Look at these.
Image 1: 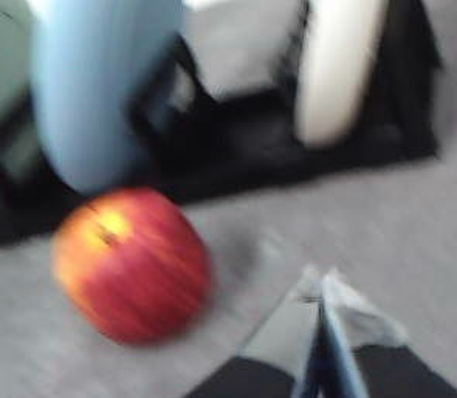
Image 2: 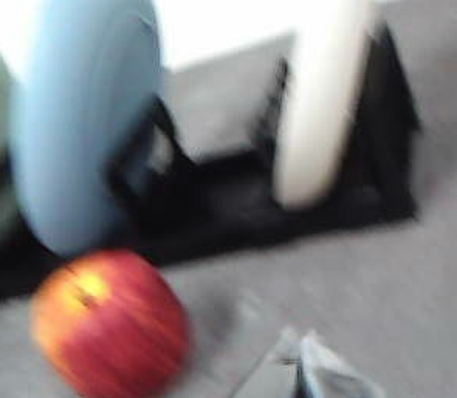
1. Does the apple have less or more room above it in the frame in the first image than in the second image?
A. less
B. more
A. less
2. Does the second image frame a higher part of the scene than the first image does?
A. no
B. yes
B. yes
